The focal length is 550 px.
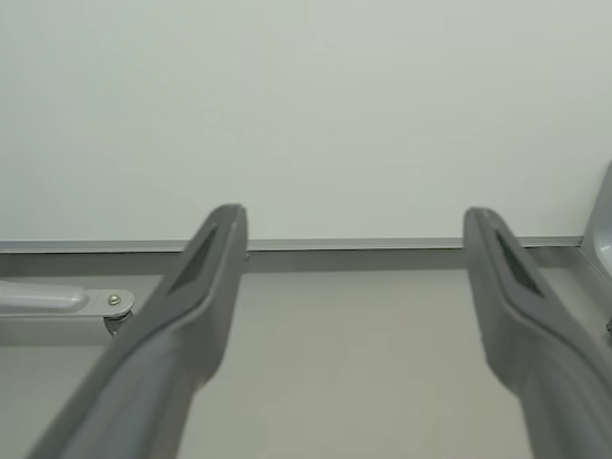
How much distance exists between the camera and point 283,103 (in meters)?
0.72

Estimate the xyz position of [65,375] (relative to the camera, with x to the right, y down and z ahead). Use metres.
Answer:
(-0.304, 0.185, 0.712)

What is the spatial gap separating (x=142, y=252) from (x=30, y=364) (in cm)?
20.8

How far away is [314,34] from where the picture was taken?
0.67 m

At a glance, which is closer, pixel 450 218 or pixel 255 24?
pixel 255 24

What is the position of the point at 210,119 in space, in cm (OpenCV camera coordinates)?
(-12.6, -14.7, 72.1)

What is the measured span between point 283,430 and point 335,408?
7.2 cm

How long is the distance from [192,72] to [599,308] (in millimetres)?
715

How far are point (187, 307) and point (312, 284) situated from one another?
2.640 ft

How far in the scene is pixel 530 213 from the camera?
0.86m

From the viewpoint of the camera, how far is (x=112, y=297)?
72.1 centimetres

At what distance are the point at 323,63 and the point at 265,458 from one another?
482 millimetres

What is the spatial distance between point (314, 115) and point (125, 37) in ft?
0.83

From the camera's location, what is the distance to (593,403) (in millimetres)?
67

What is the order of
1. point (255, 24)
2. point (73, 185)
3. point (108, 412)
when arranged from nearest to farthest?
point (108, 412) < point (255, 24) < point (73, 185)

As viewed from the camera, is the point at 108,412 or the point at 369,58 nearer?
the point at 108,412

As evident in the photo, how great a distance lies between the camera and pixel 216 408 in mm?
680

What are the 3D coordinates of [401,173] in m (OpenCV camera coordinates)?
(0.143, -0.083, 0.793)

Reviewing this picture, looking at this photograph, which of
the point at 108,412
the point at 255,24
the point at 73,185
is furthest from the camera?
the point at 73,185

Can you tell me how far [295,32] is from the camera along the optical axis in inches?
26.19

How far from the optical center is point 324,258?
94.1 cm

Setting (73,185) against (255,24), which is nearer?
(255,24)

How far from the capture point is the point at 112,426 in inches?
2.67
